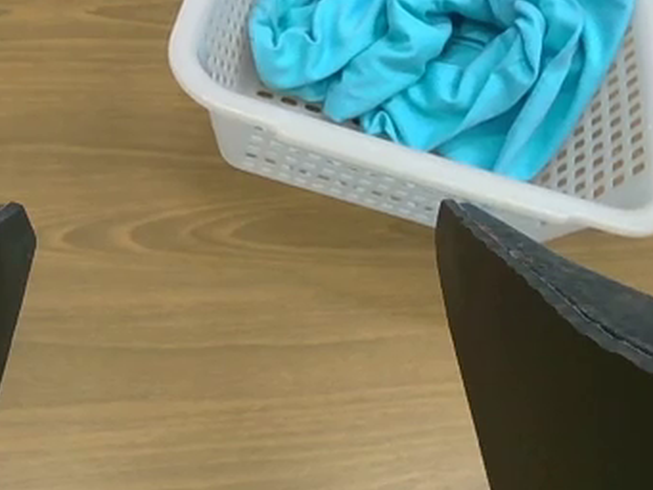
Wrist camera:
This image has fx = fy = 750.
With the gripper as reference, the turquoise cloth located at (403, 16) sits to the right.
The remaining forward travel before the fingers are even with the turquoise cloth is 26.0 cm.
